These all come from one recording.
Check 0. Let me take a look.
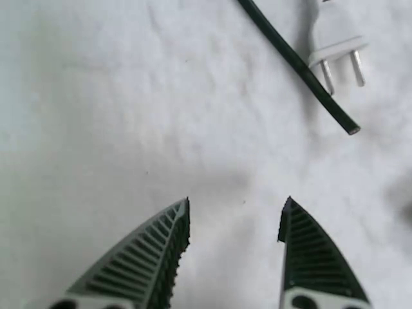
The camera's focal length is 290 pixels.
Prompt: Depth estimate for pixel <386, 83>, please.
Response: The camera is 5.0 inches from pixel <386, 83>.

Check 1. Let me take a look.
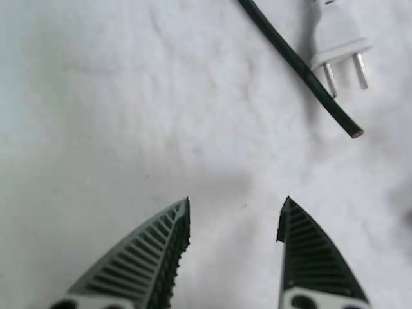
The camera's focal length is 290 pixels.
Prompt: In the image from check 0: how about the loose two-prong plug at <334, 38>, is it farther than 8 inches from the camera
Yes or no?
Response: no

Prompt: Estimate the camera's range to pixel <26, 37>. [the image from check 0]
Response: 6.0 inches or so.

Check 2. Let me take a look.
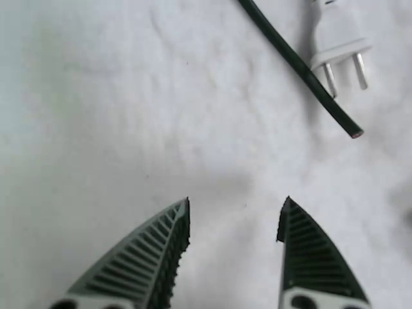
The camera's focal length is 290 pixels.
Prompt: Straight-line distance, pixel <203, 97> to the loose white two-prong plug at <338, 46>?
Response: 2.4 inches

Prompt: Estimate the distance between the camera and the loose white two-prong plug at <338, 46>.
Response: That's 4.7 inches.

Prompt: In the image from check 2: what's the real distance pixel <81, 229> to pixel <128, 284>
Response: Approximately 3.8 inches.

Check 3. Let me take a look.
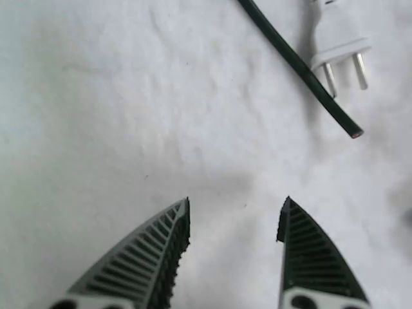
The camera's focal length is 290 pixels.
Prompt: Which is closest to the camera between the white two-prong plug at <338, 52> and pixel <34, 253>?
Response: The nearer one is the white two-prong plug at <338, 52>.

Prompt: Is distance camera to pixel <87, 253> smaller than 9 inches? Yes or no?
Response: yes

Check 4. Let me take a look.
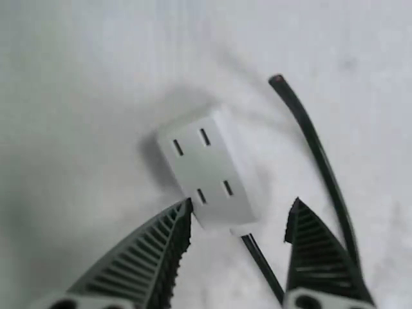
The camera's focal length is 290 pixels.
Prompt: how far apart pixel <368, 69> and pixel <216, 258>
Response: Best guess: 4.1 inches.

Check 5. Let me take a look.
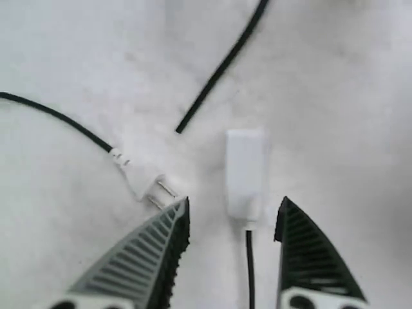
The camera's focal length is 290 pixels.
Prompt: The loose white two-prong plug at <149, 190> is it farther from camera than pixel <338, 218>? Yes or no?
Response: yes

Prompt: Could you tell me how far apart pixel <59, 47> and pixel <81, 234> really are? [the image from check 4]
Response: 3.3 inches or so.

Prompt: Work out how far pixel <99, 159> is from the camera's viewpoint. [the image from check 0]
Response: Looks like 6.1 inches.

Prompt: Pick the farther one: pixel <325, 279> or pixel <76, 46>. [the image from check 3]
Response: Pixel <76, 46>, I'd say.

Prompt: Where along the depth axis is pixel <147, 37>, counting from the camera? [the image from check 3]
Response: That's 5.5 inches.

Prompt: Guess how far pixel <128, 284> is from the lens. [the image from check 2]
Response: I'd say 3.1 inches.

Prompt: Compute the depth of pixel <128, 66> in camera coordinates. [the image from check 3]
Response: Its depth is about 5.7 inches.

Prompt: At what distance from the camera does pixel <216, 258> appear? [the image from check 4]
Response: Roughly 5.5 inches from the viewpoint.

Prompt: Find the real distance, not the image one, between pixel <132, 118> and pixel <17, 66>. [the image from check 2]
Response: Looks like 2.8 inches.

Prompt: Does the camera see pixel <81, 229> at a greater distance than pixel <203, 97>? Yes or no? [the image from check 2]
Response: yes

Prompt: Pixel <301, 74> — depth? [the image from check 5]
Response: Around 6.3 inches.

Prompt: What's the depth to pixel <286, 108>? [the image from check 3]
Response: Looks like 5.3 inches.

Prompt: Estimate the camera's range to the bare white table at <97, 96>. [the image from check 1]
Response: Estimated at 5.9 inches.

